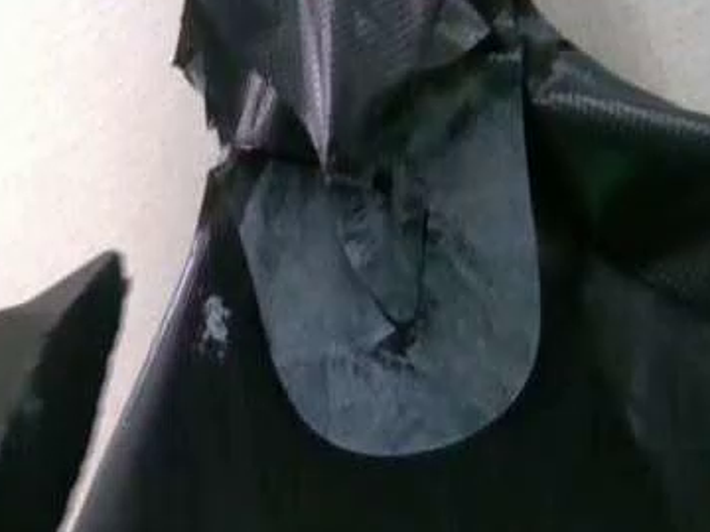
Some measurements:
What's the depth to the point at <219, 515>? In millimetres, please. 141 millimetres
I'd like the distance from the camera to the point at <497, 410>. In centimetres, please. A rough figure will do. 13 centimetres
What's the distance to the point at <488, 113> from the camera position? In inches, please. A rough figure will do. 5 inches
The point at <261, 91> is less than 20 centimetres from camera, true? yep
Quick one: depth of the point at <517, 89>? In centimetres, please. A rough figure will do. 12 centimetres
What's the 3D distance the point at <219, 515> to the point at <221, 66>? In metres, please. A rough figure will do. 0.07 metres
